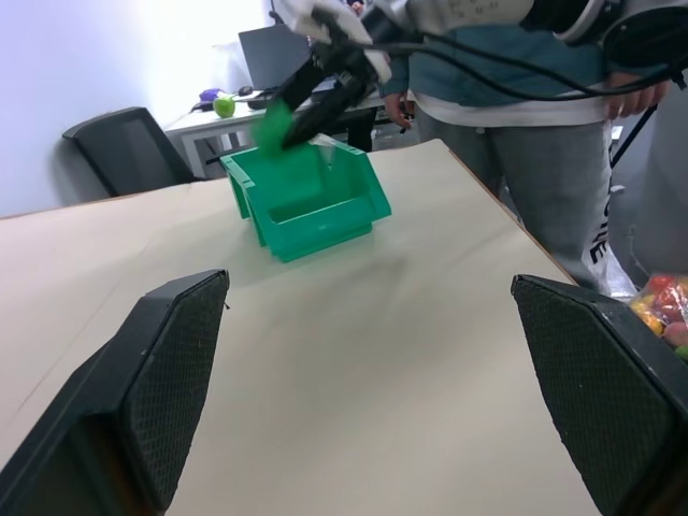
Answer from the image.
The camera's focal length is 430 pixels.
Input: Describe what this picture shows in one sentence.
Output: A robot arm holds a blurry green object by a green plastic bin on a pale tabletop, with a person standing behind it and dark gripper fingers in the foreground.
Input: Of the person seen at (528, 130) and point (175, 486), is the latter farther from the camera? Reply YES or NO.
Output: NO
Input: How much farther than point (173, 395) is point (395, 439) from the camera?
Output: I'd say 15.2 centimeters.
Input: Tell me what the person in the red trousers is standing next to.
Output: The trousers are grey, not red; they're standing by a table.
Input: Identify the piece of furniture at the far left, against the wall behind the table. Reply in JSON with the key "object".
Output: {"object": "black chair"}
